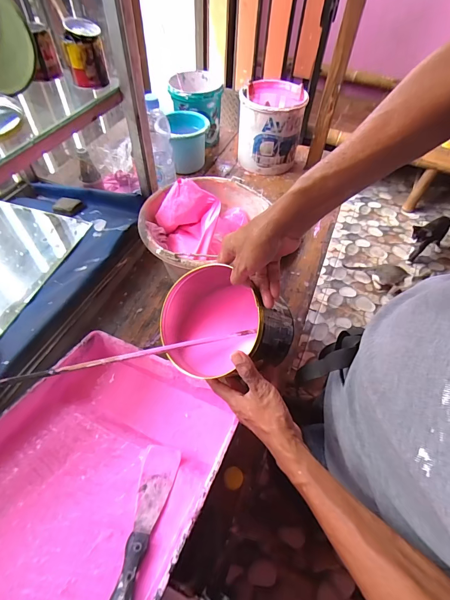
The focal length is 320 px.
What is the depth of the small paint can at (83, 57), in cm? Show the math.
Opposite edges: (78, 17), (89, 88)
Actual size ≈ 11.2 cm
Size in the image = sqrt((89 - 78)^2 + (88 - 17)^2) = 72 px
Distance from the camera = focal length * actual size / size in the image = 320 * 11.2 / 72 = 49.8 cm
